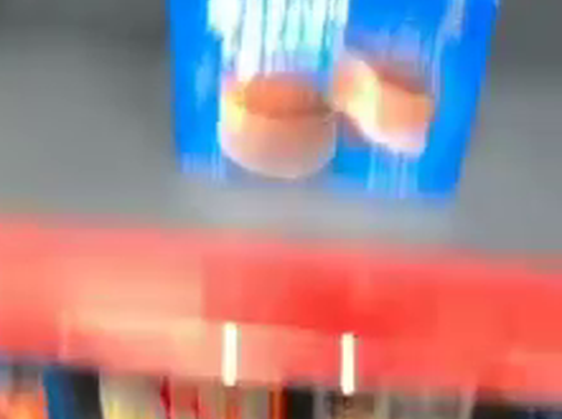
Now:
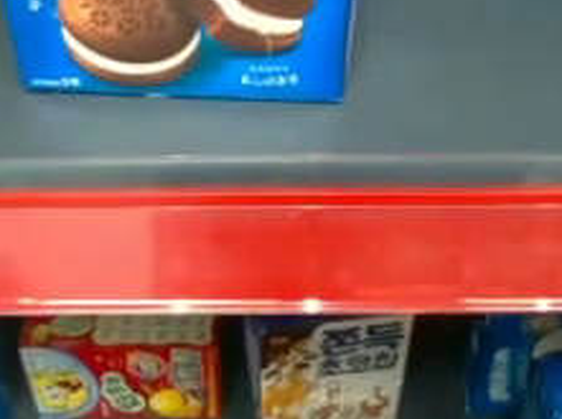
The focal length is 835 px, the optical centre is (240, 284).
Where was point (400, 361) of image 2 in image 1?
out of view
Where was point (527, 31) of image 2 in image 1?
out of view
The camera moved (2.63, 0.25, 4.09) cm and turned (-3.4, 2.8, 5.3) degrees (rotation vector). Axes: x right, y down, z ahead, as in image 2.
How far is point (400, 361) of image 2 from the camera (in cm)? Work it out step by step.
Same point in image 1: out of view, so can't triangulate
Depth ≈ 57.4 cm
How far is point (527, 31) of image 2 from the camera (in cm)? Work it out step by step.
Same point in image 1: out of view, so can't triangulate
Depth ≈ 30.3 cm
